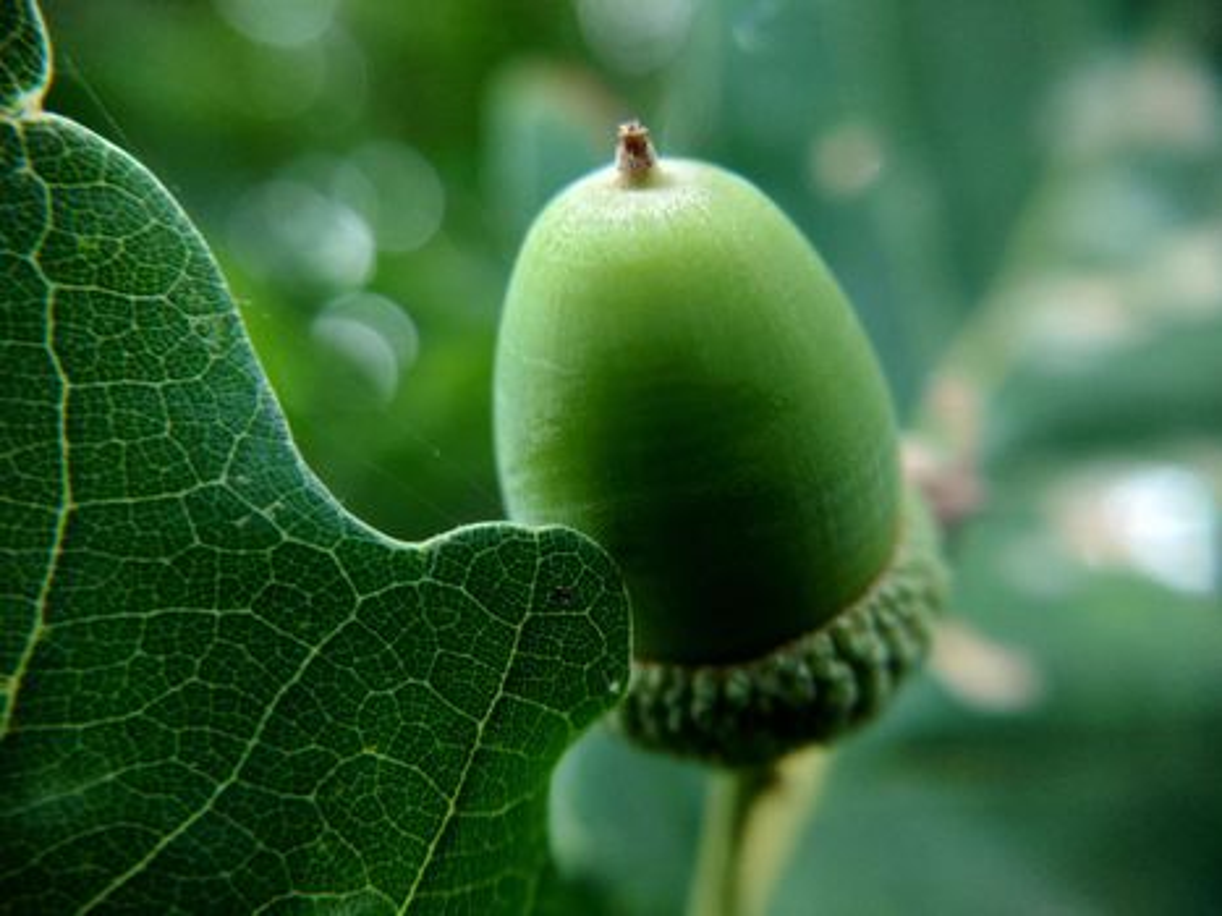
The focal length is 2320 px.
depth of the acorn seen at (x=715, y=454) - 0.085 meters.
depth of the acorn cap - 0.092 meters.
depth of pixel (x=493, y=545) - 0.086 meters.
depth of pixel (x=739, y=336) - 0.084 meters.
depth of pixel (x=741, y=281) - 0.084 meters.
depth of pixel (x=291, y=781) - 0.085 meters.
